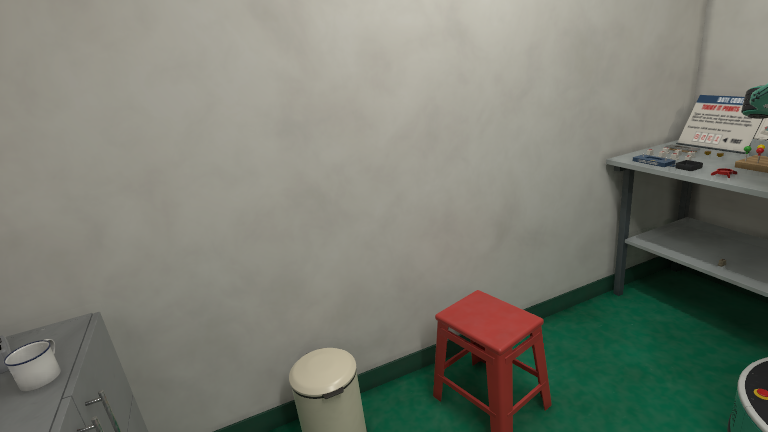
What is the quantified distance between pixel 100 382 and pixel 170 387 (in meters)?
0.486

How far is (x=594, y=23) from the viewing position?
1.935 metres

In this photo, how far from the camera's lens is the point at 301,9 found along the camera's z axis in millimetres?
1435

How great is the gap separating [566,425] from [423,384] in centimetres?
60.5

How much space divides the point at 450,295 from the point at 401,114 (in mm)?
877

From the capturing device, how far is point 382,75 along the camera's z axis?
1.610 meters

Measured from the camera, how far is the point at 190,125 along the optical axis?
1400 mm

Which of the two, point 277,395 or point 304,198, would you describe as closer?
point 304,198

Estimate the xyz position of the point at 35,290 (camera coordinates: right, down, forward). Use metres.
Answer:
(-1.078, 0.230, 1.356)

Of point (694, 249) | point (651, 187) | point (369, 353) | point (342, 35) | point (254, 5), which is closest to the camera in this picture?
point (254, 5)

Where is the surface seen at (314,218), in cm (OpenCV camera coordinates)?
(-26.3, 0.9, 166.2)

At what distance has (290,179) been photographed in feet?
5.190

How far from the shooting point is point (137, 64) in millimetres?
1296

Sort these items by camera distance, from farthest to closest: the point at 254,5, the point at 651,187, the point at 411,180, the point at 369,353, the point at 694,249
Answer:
the point at 651,187, the point at 694,249, the point at 369,353, the point at 411,180, the point at 254,5

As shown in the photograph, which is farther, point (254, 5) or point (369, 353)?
point (369, 353)

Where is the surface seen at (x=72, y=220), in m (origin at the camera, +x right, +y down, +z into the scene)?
(-0.954, 0.014, 1.343)

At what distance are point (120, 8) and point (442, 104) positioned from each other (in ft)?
3.642

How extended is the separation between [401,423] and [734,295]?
6.333ft

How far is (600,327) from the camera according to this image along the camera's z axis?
222.4 cm

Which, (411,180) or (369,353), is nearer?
(411,180)

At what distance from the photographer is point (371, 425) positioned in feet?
5.935

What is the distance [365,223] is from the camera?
1.757 meters

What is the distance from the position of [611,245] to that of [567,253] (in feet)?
1.060
